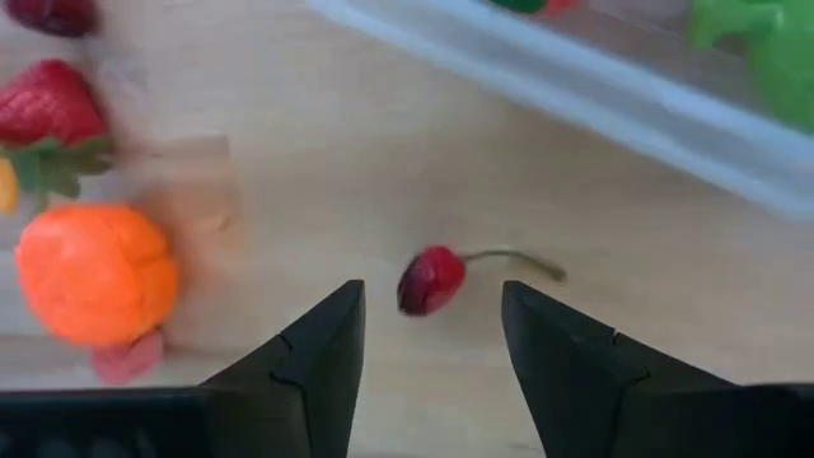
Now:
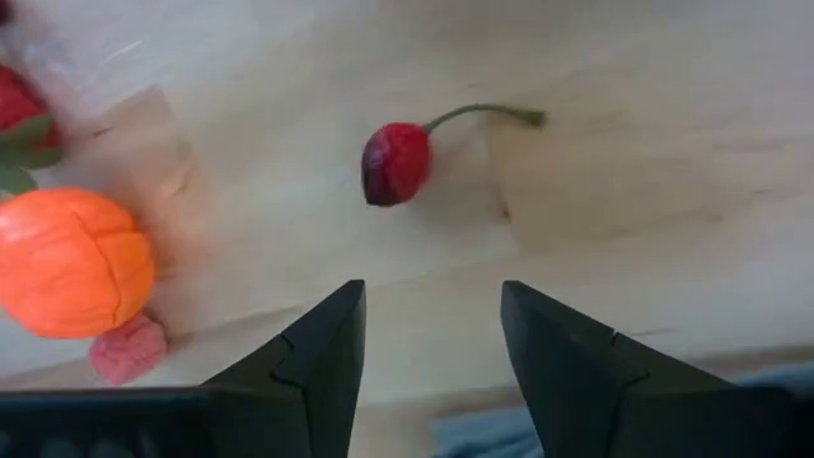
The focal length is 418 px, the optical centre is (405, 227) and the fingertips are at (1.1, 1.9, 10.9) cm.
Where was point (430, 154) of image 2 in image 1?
[465, 285]
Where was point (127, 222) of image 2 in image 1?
[161, 244]
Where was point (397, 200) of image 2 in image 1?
[426, 312]
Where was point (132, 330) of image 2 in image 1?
[137, 340]
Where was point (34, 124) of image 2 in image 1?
[97, 139]
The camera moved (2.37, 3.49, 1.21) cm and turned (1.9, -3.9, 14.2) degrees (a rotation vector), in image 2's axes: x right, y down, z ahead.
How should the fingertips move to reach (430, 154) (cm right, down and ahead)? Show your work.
In image 1: (465, 285)
Lens distortion: small
With the camera's turn undone = (465, 285) rotated by (-1.9, 3.9, -14.2) degrees = (509, 280)
Disparity in y = 280 - 154 = 126 px
Pixels from centre = 280 - 227 = 53 px
Depth = (focal length × move down - pixels from centre × move ahead) / disparity = (418 × 3.49 - 53 × 1.21) / 126 = (1458.82 - 64.13) / 126 = 1394.69 / 126 = 11.1 cm
Right of the camera = (x - centre x) × depth / focal length = (430 - 405) × 11.1 / 418 = 0.7 cm
Down from the camera = (y - centre y) × depth / focal length = (154 - 227) × 11.1 / 418 = -1.9 cm
From the fingertips = (right, down, depth) - fingertips = (0.7, -1.9, 11.1) - (1.1, 1.9, 10.9) = (-0.4, -3.8, 0.2) cm
Between the fingers? no
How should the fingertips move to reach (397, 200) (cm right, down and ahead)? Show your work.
In image 1: (426, 312)
Lens distortion: small
With the camera's turn undone = (426, 312) rotated by (-1.9, 3.9, -14.2) degrees = (477, 316)
Disparity in y = 316 - 200 = 116 px
Pixels from centre = 316 - 227 = 89 px
Depth = (focal length × move down - pixels from centre × move ahead) / disparity = (418 × 3.49 - 89 × 1.21) / 116 = (1458.82 - 107.69) / 116 = 1351.13 / 116 = 11.6 cm
Right of the camera = (x - centre x) × depth / focal length = (397 - 405) × 11.6 / 418 = -0.2 cm
Down from the camera = (y - centre y) × depth / focal length = (200 - 227) × 11.6 / 418 = -0.7 cm
From the fingertips = (right, down, depth) - fingertips = (-0.2, -0.7, 11.6) - (1.1, 1.9, 10.9) = (-1.3, -2.6, 0.7) cm
Between the fingers? no
